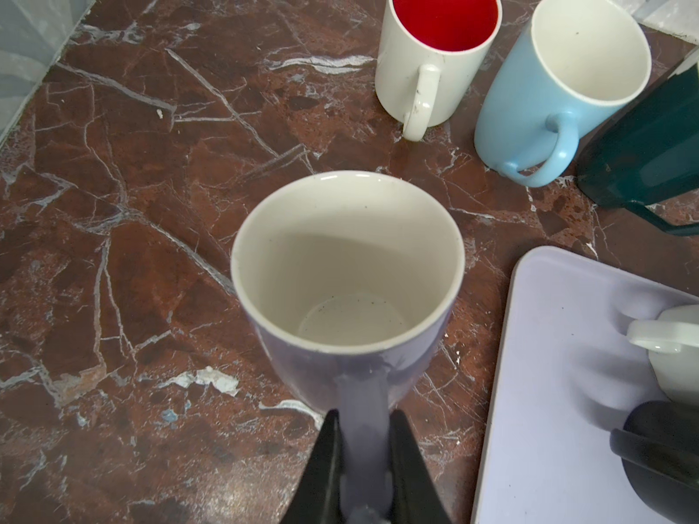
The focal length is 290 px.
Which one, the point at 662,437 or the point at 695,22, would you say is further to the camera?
the point at 695,22

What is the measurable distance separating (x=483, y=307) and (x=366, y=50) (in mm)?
256

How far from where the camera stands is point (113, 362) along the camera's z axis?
0.731 feet

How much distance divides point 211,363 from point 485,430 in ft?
0.70

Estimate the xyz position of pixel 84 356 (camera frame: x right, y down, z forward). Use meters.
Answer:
(-0.189, 0.063, 0.223)

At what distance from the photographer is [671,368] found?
0.724 feet

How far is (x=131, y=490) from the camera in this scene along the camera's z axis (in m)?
0.21

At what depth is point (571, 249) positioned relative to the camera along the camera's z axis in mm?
259

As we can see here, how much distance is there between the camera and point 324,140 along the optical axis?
0.27 m

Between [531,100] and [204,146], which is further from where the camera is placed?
[204,146]

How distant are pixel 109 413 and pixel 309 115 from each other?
26.6cm

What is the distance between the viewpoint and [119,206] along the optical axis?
0.25 m

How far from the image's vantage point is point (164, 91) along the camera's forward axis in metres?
0.27

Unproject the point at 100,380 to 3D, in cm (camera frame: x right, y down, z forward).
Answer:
(-17.5, 7.8, 22.0)

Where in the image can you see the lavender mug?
[344, 273]

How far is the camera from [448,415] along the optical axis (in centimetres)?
22.4

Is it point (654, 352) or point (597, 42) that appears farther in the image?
point (654, 352)

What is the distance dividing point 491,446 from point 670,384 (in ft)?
0.52
